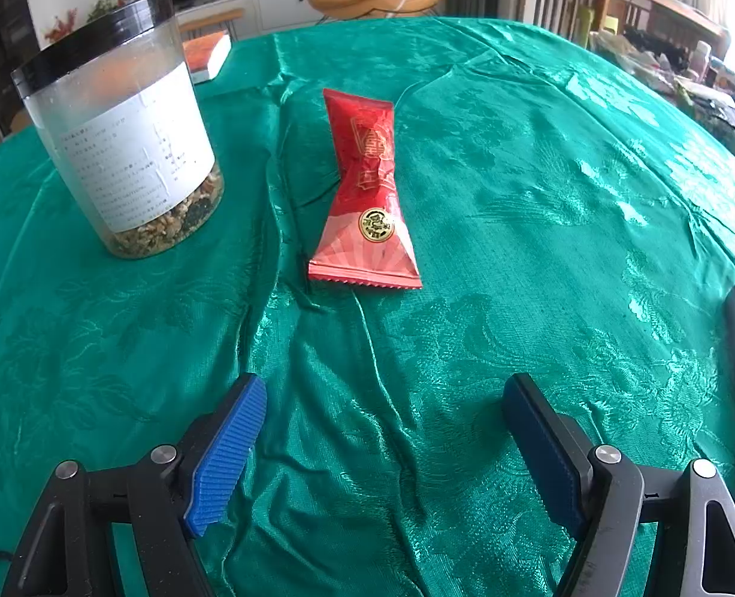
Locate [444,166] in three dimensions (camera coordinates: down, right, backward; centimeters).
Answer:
(-7.4, 4.3, -19.7)

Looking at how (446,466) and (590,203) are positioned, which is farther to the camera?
(590,203)

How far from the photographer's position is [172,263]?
163mm

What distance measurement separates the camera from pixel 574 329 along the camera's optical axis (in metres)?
0.131

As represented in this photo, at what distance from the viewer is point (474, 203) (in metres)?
0.177

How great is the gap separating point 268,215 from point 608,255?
0.169 meters

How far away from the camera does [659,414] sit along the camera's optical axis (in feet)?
0.344

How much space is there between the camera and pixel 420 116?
23.4 cm

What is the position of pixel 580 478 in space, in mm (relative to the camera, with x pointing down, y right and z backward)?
(39, 44, -62)

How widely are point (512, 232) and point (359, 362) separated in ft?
0.316

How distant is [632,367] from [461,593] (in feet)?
0.342

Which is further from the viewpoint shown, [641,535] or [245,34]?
[245,34]

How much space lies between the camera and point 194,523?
0.057 m

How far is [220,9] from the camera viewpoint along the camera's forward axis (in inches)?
71.31

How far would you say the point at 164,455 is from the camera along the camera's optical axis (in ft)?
0.234

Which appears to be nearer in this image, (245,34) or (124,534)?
(124,534)

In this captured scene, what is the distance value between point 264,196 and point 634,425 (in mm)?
199

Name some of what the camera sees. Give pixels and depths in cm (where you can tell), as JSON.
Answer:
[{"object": "clear jar", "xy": [129, 136]}, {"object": "red snack sachet", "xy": [368, 196], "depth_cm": 15.0}]
